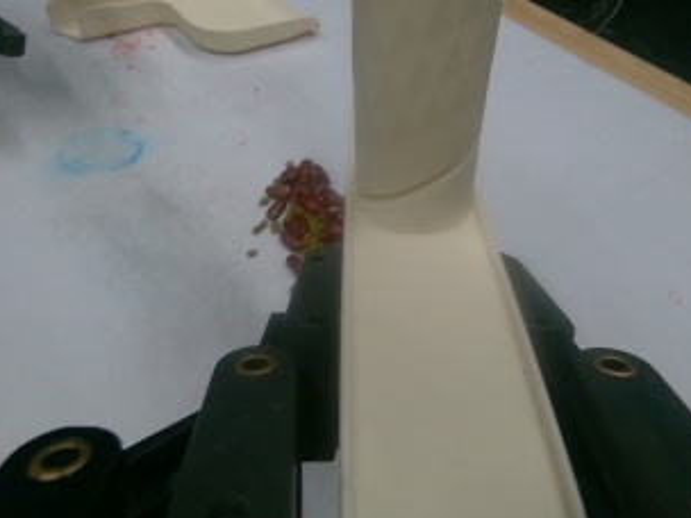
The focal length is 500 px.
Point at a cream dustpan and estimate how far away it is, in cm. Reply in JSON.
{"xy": [219, 32], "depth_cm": 37.3}
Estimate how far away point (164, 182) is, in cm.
29.2
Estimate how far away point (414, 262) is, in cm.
9.1
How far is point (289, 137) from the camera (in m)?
0.330
